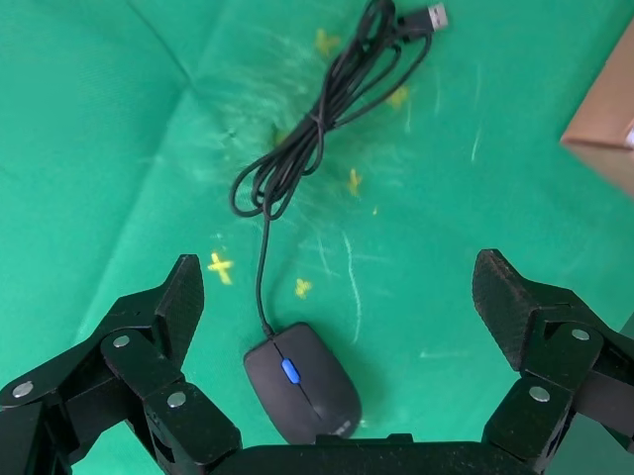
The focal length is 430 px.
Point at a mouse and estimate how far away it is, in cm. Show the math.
Location: (299, 380)
Edges: (267, 414), (341, 365)
Size in the image = √((341 − 267)² + (414 − 365)²) = 89 px
Actual size ≈ 5.9 cm
Distance = focal length × actual size / size in the image = 430 × 5.9 / 89 = 28.5 cm
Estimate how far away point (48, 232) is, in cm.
23.1
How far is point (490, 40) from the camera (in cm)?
26.8
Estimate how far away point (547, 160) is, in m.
0.311
